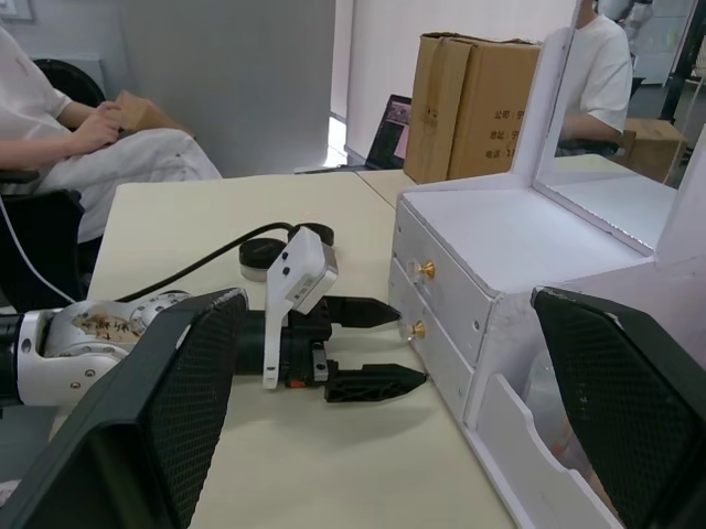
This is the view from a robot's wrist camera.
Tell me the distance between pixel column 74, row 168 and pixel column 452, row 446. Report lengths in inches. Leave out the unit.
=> 43.7
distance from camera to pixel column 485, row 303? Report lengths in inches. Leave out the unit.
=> 9.9
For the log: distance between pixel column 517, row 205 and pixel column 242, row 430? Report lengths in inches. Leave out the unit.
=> 10.6
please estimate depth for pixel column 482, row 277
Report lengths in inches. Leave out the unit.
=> 10.1
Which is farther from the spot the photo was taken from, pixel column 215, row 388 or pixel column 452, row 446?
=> pixel column 452, row 446
